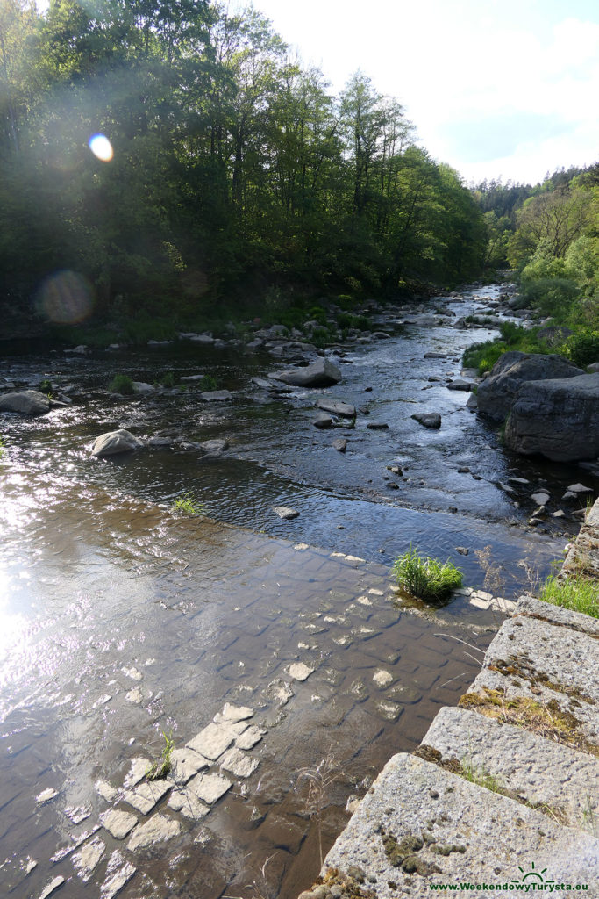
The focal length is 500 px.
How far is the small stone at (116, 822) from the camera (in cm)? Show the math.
Opposite edges: (106, 811), (130, 832)
Physical size ~ 19.8 cm
Size in pixels = sqrt((130 - 106)**2 + (832 - 811)**2) = 32 px
Depth = focal length * physical size / size in pixels = 500 * 19.8 / 32 = 309.4 cm
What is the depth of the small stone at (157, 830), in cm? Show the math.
Opposite edges: (127, 844), (180, 826)
Physical size ~ 34.2 cm
Size in pixels = sqrt((180 - 127)**2 + (844 - 826)**2) = 56 px
Depth = focal length * physical size / size in pixels = 500 * 34.2 / 56 = 305.4 cm
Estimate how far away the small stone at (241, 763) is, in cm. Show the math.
Opposite edges: (222, 755), (254, 771)
Physical size ~ 24.5 cm
Size in pixels = sqrt((254 - 222)**2 + (771 - 755)**2) = 36 px
Depth = focal length * physical size / size in pixels = 500 * 24.5 / 36 = 340.3 cm
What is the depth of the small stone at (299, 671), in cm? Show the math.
Opposite edges: (288, 666), (309, 676)
Physical size ~ 20.1 cm
Size in pixels = sqrt((309 - 288)**2 + (676 - 666)**2) = 23 px
Depth = focal length * physical size / size in pixels = 500 * 20.1 / 23 = 437.0 cm
